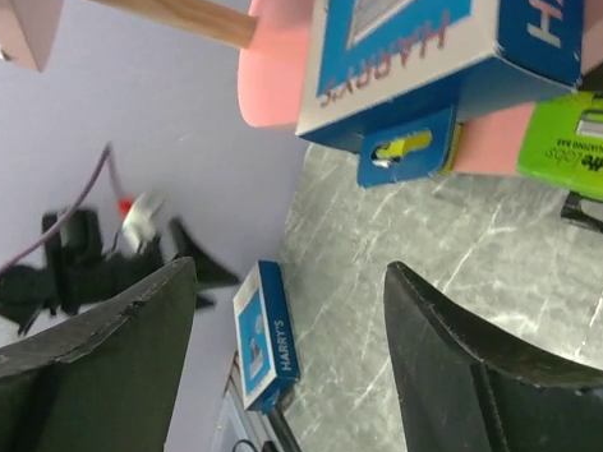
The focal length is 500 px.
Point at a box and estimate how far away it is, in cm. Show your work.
Location: (267, 359)
Endpoints: (258, 262), (273, 403)
Span in pixels = √((273 - 258)² + (403 - 262)²) = 142 px
Real span ≈ 20.3 cm
Distance from the camera = focal length · real span / span in pixels = 500 · 20.3 / 142 = 71.5 cm
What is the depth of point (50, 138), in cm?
66.5
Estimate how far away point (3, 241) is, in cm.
67.8
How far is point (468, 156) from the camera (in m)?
0.416
